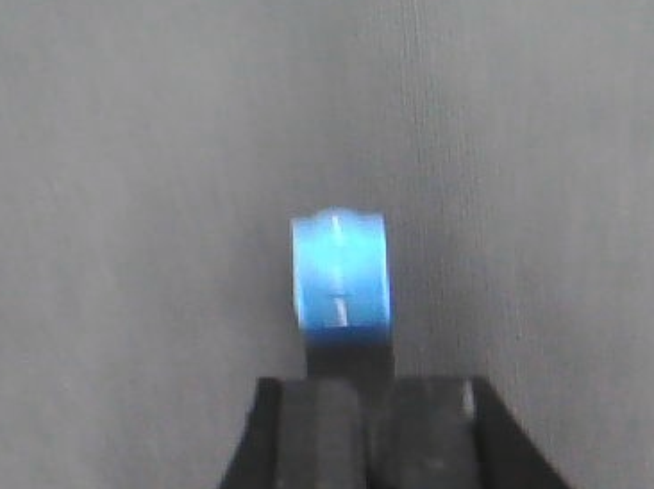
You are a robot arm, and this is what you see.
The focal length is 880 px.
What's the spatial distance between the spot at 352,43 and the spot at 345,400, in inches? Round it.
Approximately 11 inches
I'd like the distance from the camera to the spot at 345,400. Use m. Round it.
Approximately 0.10 meters
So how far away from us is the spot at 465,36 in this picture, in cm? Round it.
Approximately 35 centimeters
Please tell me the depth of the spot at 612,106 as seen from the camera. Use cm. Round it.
Approximately 34 centimeters
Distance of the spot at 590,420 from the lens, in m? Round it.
Approximately 0.32 meters
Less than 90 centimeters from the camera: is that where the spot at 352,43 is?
Yes
